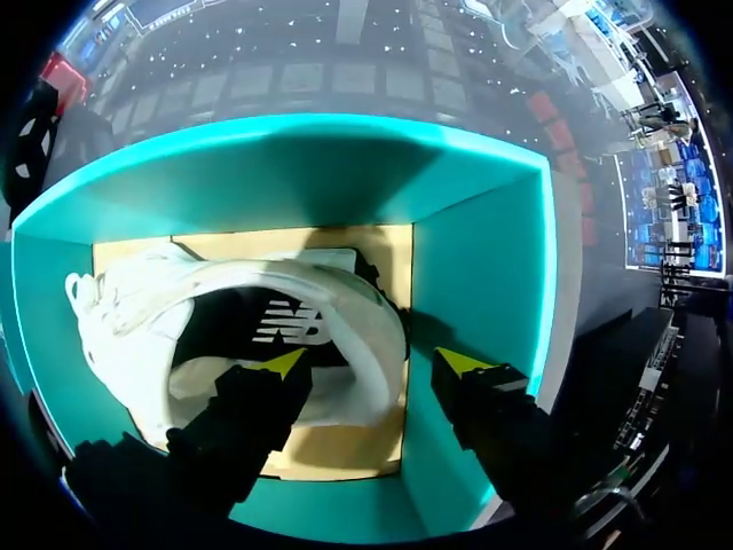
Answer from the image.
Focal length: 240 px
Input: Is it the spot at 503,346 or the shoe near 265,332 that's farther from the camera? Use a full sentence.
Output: Of the spot at 503,346 and the shoe near 265,332, the camera is farther from the shoe near 265,332.
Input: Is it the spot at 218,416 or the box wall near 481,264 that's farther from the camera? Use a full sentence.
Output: Of the spot at 218,416 and the box wall near 481,264, the camera is farther from the box wall near 481,264.
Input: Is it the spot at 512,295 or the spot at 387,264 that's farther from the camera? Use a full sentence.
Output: Of the spot at 512,295 and the spot at 387,264, the camera is farther from the spot at 387,264.
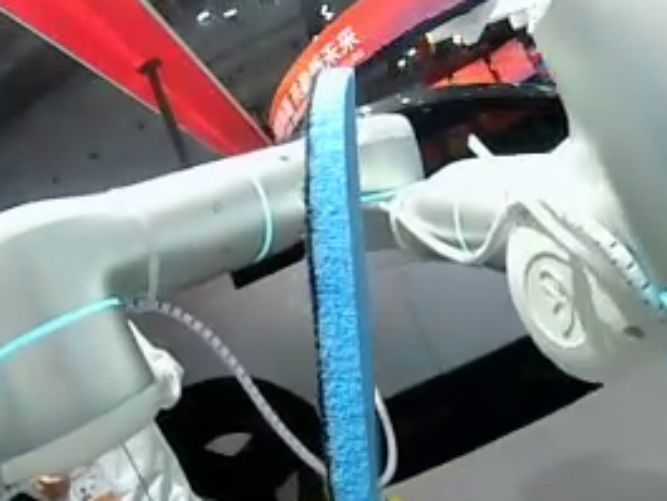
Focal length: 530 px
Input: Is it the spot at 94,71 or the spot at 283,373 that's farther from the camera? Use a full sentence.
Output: Of the spot at 94,71 and the spot at 283,373, the camera is farther from the spot at 94,71.
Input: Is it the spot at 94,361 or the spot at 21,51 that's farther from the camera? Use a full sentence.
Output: Of the spot at 94,361 and the spot at 21,51, the camera is farther from the spot at 21,51.
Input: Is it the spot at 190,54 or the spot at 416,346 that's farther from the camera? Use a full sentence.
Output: Of the spot at 190,54 and the spot at 416,346, the camera is farther from the spot at 190,54.
